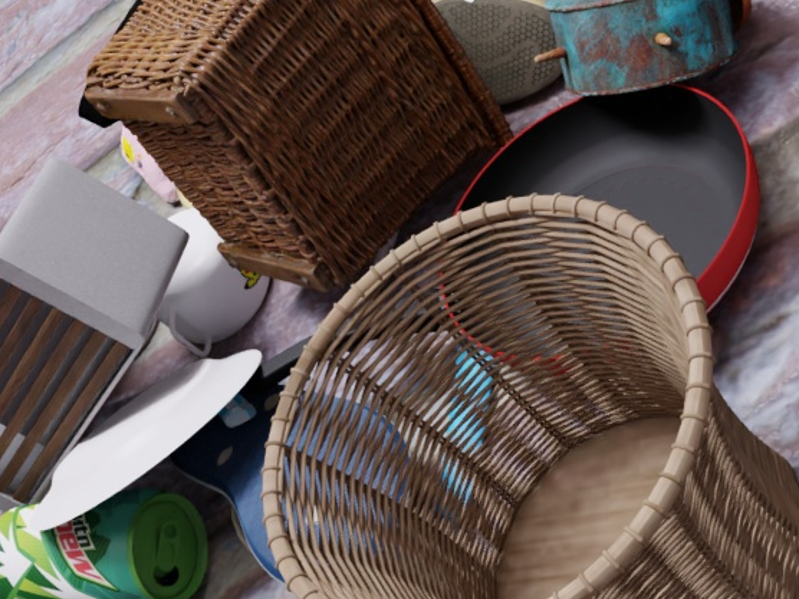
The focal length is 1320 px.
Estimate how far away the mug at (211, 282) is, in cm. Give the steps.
Edge pixels: (169, 217), (262, 305)
Real span across the line of sight ≈ 9.9 cm
Apparent span = √((262 − 169)² + (305 − 217)²) = 128 px
Depth = focal length × real span ÷ apparent span = 1320 × 9.9 ÷ 128 = 102.1 cm
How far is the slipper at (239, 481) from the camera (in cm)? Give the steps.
Edge pixels: (393, 424), (262, 568)
Real span across the line of sight ≈ 12.7 cm
Apparent span = √((393 − 262)² + (568 − 424)²) = 195 px
Depth = focal length × real span ÷ apparent span = 1320 × 12.7 ÷ 195 = 86.0 cm
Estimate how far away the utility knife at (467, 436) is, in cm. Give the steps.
Edge pixels: (478, 353), (453, 498)
Real span across the line of sight ≈ 9.2 cm
Apparent span = √((478 − 453)² + (498 − 353)²) = 147 px
Depth = focal length × real span ÷ apparent span = 1320 × 9.2 ÷ 147 = 82.6 cm
